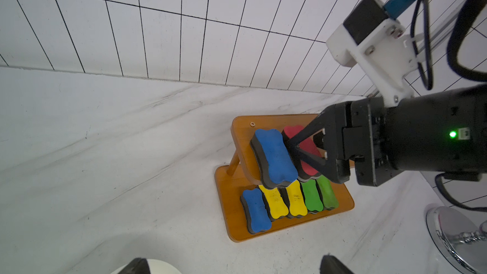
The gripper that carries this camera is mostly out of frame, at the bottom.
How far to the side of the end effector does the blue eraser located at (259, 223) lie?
right 50 mm
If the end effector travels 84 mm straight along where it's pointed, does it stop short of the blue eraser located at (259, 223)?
yes
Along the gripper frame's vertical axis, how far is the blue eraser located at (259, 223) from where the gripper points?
down 143 mm
